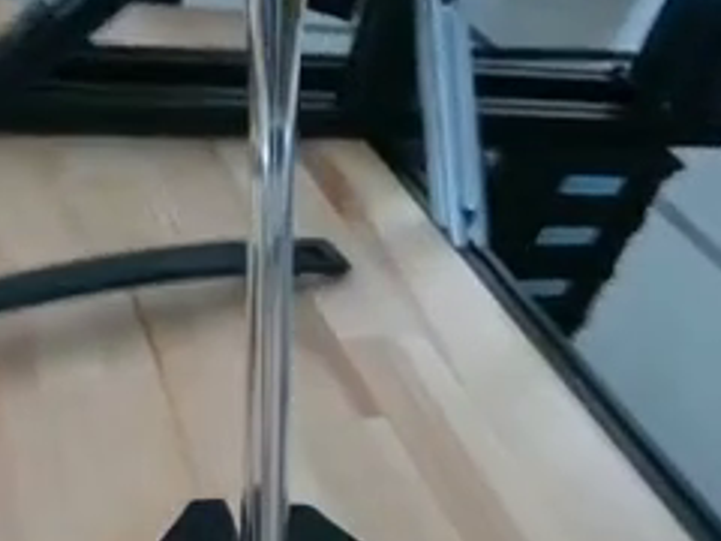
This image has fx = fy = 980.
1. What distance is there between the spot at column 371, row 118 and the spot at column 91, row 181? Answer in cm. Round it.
Approx. 18cm.
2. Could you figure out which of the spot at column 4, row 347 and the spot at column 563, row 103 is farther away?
The spot at column 563, row 103.
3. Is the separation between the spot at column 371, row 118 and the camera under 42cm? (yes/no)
No.
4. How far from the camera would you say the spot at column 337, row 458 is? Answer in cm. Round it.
Approx. 37cm.
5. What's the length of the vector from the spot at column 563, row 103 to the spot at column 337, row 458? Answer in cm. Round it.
Approx. 38cm.
